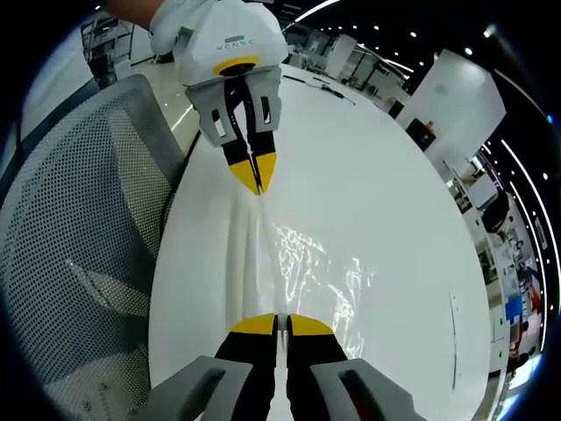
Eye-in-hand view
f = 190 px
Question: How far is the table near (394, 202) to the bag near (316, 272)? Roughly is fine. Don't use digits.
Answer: thirty centimetres

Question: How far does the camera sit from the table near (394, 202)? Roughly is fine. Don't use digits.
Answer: thirty-eight centimetres

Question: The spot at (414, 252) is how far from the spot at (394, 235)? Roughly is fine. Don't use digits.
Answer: seven centimetres

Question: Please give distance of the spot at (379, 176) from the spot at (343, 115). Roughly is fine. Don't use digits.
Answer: thirty-five centimetres

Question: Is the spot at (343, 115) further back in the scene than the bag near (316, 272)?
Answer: yes

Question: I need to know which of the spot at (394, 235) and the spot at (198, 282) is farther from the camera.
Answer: the spot at (394, 235)

